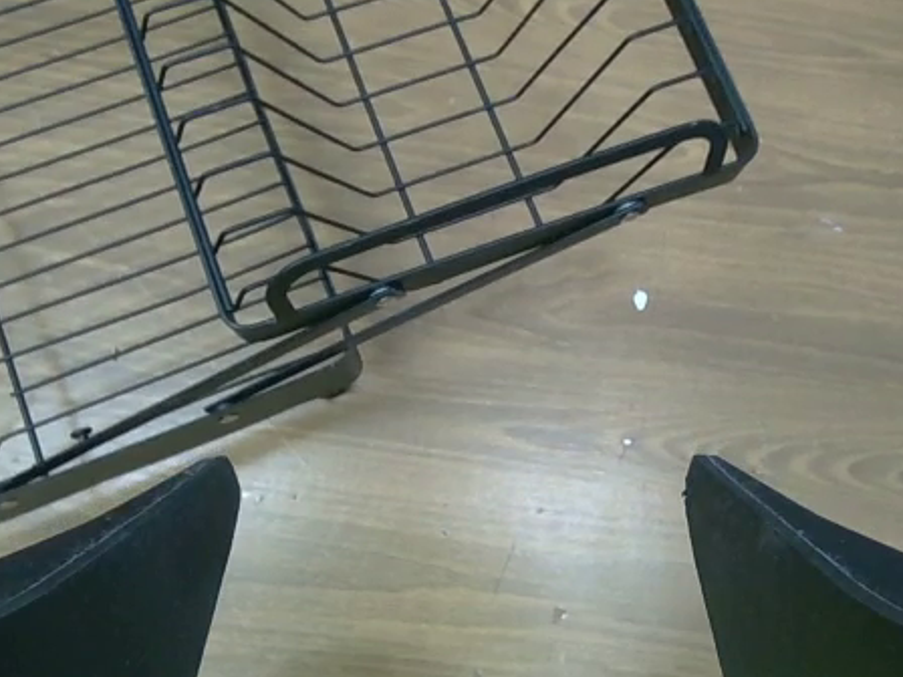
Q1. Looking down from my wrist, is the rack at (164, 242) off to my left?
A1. yes

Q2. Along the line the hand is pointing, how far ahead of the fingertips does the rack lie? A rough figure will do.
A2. 233mm

